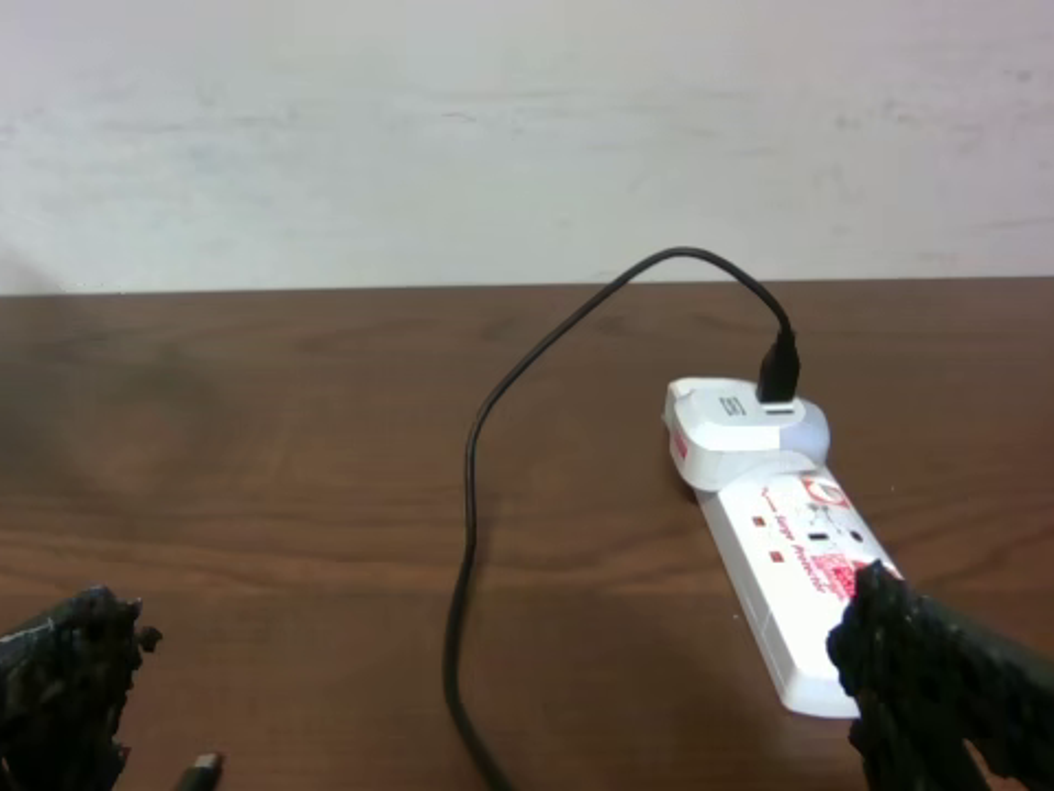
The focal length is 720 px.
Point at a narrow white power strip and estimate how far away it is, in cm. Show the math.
Position in the image: (789, 559)
Opposite edges: (725, 567), (857, 508)
Apparent size = sqrt((857 - 725)**2 + (567 - 508)**2) = 145 px
Physical size ~ 6.4 cm
Depth = focal length * physical size / apparent size = 720 * 6.4 / 145 = 31.8 cm
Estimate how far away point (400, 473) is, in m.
0.398
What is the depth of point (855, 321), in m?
0.528
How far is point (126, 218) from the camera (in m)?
0.586
